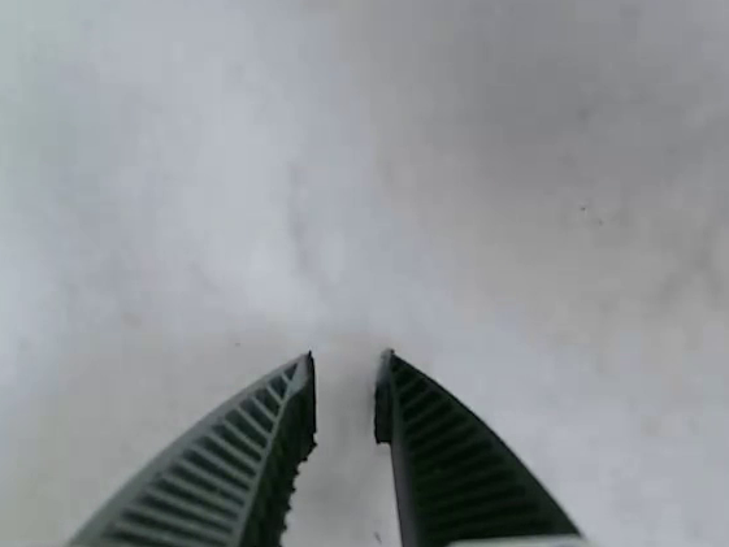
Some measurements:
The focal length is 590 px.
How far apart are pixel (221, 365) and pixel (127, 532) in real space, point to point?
6.2 cm
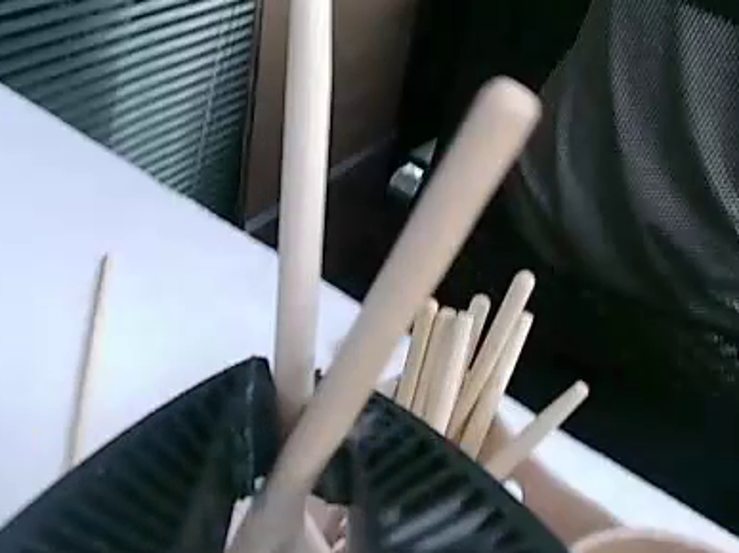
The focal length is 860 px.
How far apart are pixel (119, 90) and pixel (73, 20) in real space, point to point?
13.0 cm
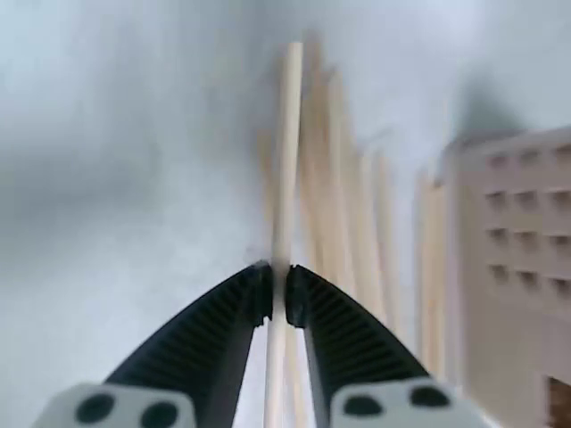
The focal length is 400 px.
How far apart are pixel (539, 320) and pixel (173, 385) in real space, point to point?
14.7 cm
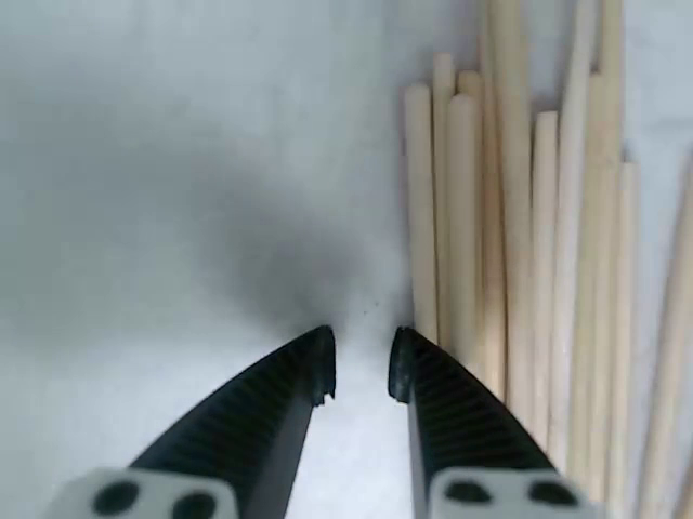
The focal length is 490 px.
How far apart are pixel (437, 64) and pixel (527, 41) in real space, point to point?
2.2 cm
